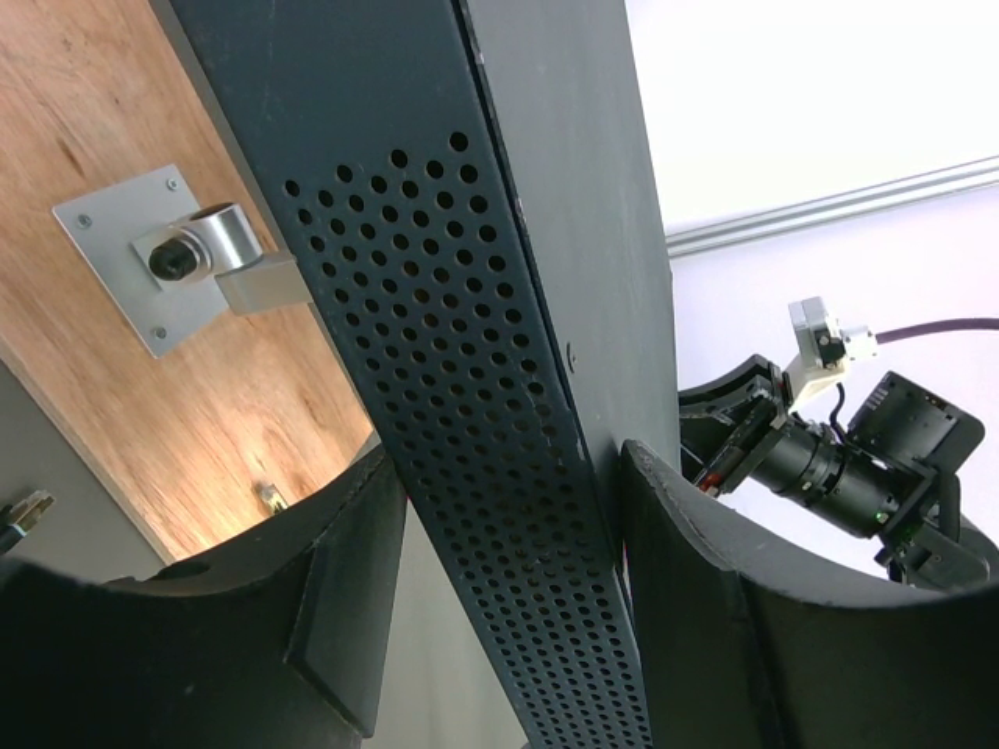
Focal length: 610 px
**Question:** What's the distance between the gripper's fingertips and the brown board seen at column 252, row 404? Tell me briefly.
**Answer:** Distance from the fingertips to the brown board: 35.0 centimetres.

